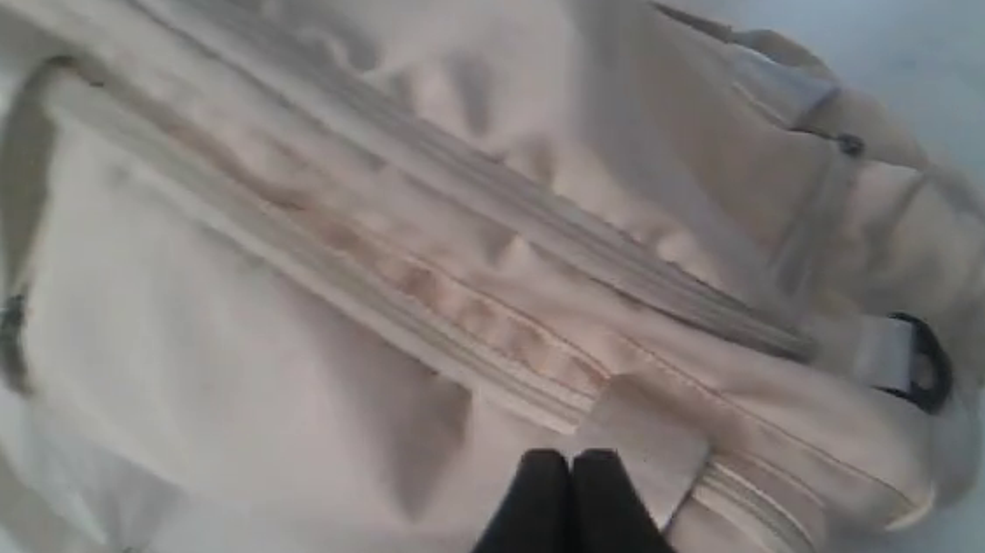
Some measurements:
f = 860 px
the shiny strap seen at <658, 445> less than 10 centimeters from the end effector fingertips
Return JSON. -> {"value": false}
